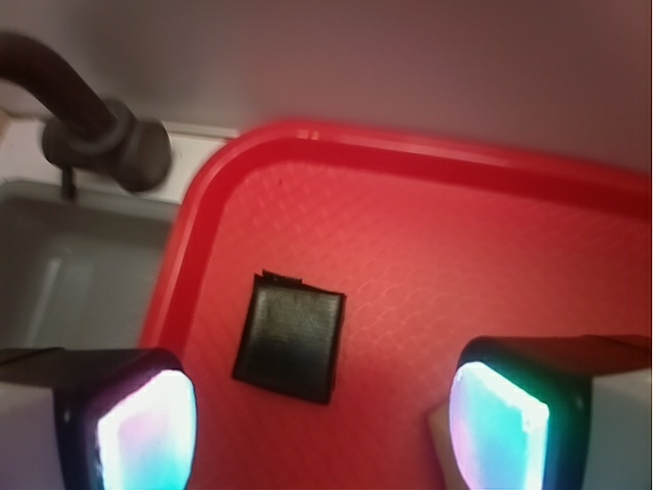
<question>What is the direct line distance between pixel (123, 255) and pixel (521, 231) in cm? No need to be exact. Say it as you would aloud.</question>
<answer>Twenty-six centimetres</answer>
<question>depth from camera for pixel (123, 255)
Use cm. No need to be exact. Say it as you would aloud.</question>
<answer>Twenty-four centimetres</answer>
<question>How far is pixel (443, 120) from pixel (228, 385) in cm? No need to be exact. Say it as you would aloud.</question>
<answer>Eighteen centimetres</answer>
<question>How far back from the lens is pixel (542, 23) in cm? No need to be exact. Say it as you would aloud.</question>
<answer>Twelve centimetres</answer>
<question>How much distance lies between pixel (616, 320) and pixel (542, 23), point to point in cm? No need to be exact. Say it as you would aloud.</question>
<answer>Fifteen centimetres</answer>
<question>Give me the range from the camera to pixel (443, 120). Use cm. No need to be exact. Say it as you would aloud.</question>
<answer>Seventeen centimetres</answer>
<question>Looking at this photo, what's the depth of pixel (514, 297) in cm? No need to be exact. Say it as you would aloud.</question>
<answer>Seventeen centimetres</answer>
